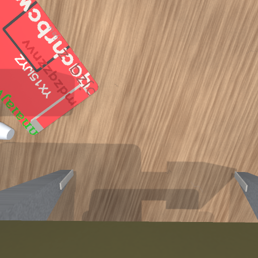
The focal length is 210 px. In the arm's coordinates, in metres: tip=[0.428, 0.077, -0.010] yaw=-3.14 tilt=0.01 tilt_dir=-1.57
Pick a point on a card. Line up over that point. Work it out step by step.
Card: at (32, 64)
Spot straight below the gripper: (154, 169)
Error right in the image: about -0.072 m
Error up in the image: about 0.066 m
Image right, in the arm's axes = (cos(yaw), sin(yaw)) = (cos(-3.14), sin(-3.14)) = (-1.000, -0.002)
Image up, in the arm's axes = (-sin(yaw), cos(yaw)) = (0.002, -1.000)
Move = error right * image right + error up * image up = -0.072 * (-1.000, -0.002) + 0.066 * (0.002, -1.000) = (0.072, -0.066) m
New position = tip + move = (0.428, 0.077) + (0.072, -0.066) = (0.500, 0.011) m
Distance to move = sqrt(0.072^2 + (-0.066)^2) = 0.098 m
Lined up to begin with (within 0.02 m)? 0.098 >= 0.02, so no
